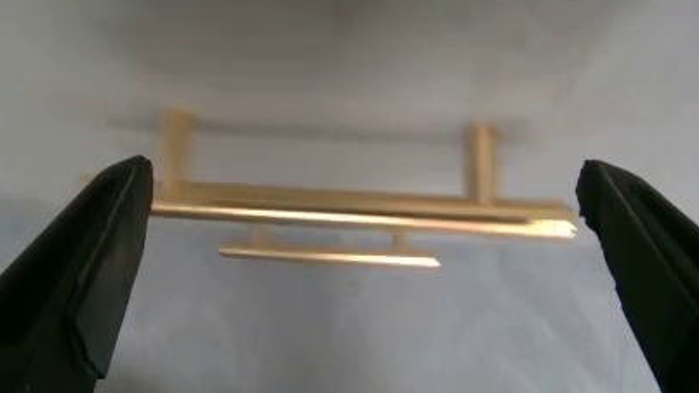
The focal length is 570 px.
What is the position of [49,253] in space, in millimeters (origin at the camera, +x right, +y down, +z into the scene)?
(-50, 9, 92)

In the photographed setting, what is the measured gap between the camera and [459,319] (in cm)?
55.4

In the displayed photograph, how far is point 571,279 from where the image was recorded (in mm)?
565

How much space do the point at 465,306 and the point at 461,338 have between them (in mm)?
30

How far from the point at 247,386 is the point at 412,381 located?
15.7 centimetres

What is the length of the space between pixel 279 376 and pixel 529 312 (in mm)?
249

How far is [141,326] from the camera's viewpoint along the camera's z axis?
547 millimetres

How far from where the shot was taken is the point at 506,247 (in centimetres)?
56.4

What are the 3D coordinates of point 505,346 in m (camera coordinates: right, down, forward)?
(0.148, 0.144, 0.551)

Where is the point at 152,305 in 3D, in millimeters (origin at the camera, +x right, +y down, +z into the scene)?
(-193, 107, 550)

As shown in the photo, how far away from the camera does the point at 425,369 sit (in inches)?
21.48

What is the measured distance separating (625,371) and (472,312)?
154 millimetres

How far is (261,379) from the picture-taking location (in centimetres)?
54.1

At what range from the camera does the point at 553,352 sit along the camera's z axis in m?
0.551

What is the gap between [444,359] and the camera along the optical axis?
1.796 feet

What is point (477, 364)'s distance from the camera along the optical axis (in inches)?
21.56
